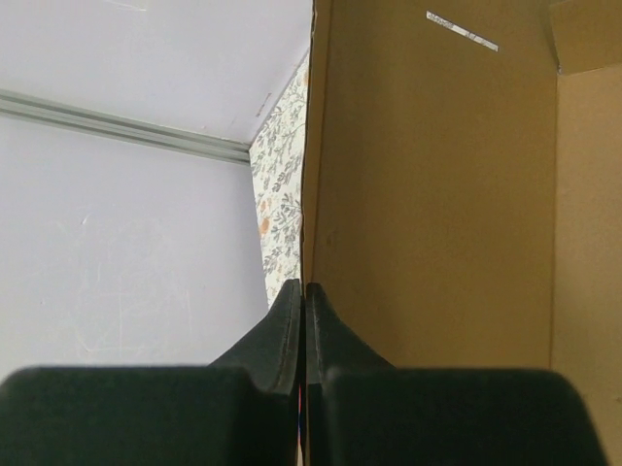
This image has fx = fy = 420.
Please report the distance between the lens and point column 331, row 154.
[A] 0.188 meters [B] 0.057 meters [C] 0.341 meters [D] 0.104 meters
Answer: A
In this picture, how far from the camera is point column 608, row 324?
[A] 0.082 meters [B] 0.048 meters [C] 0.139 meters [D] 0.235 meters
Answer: D
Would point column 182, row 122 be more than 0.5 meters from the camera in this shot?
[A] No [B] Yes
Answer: B
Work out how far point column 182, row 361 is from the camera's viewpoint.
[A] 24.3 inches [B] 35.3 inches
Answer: A
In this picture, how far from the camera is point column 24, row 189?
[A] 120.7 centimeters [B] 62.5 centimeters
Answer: B
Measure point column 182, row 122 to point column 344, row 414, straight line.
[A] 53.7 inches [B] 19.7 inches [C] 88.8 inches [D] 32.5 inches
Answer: D
